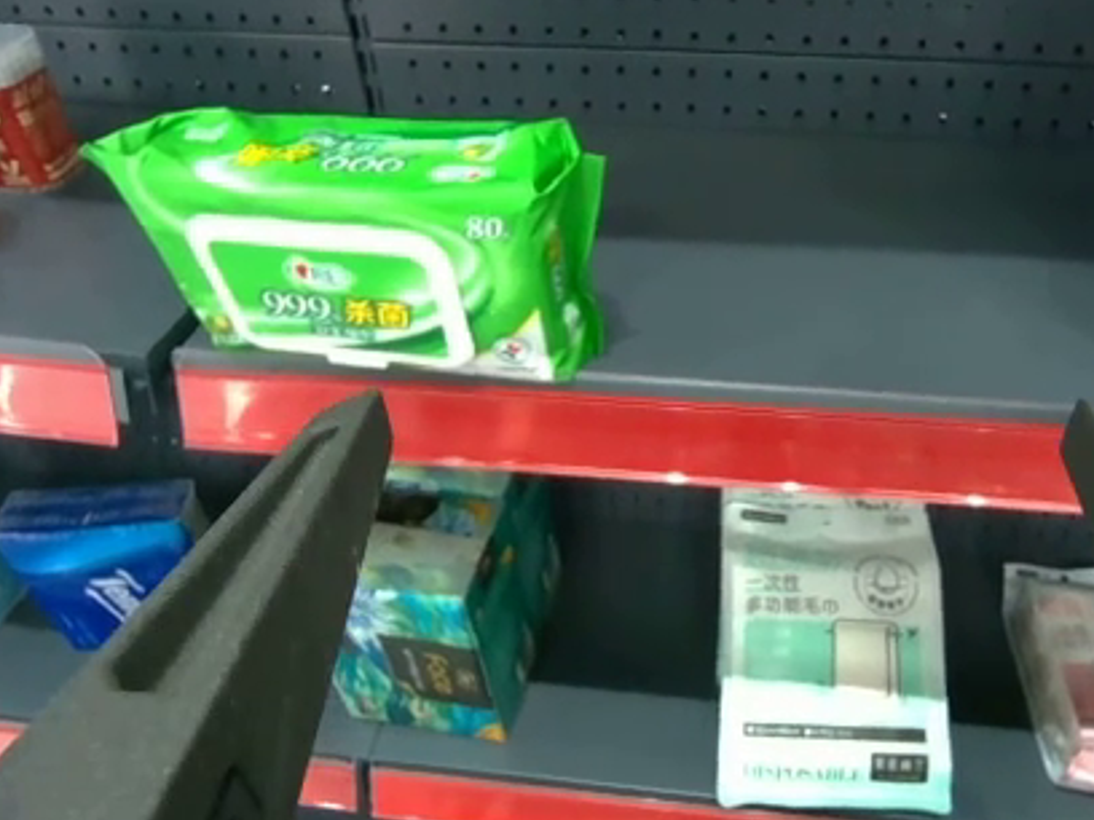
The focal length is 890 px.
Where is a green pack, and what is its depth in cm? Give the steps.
Position in the image: (374, 239)
Edges: (151, 237), (590, 251)
Size in the image = sqrt((590 - 151)^2 + (251 - 237)^2) = 439 px
Actual size ≈ 17.3 cm
Depth = focal length * actual size / size in the image = 890 * 17.3 / 439 = 35.1 cm
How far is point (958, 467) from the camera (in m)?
0.373
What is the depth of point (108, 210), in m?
0.486
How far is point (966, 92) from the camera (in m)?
0.548
